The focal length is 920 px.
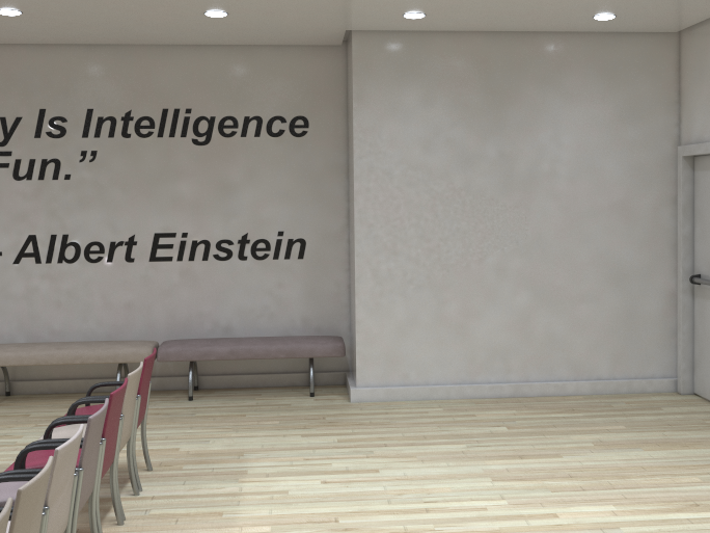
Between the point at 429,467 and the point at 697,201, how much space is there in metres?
3.95

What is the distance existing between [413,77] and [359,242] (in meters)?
1.65

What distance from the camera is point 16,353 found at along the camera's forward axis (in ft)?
29.2

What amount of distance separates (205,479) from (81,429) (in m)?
2.29

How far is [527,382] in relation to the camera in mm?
8922

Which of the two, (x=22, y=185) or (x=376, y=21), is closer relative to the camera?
(x=376, y=21)

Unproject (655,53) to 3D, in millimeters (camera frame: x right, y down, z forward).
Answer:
(2917, -2065, 8777)

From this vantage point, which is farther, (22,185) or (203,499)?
(22,185)

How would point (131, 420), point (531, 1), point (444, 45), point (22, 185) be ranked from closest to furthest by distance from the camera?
1. point (131, 420)
2. point (531, 1)
3. point (444, 45)
4. point (22, 185)

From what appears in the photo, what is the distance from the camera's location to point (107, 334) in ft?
31.2

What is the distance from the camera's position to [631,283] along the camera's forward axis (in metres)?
8.93

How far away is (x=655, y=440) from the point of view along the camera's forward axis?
7.26 metres

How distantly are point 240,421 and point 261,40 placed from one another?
12.1 feet

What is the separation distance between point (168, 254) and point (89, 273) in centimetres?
81

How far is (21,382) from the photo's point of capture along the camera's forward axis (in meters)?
9.42

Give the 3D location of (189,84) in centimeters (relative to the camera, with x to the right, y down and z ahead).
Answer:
(-168, -185, 936)

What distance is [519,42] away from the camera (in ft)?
28.5

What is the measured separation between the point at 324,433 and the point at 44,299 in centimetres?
355

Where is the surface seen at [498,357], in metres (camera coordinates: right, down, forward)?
(1.39, 0.88, 8.90)

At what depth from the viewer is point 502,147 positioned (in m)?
8.75

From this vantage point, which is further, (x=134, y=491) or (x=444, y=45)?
(x=444, y=45)

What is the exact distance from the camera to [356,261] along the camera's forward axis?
8.75 m

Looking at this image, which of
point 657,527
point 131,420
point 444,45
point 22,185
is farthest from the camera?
point 22,185
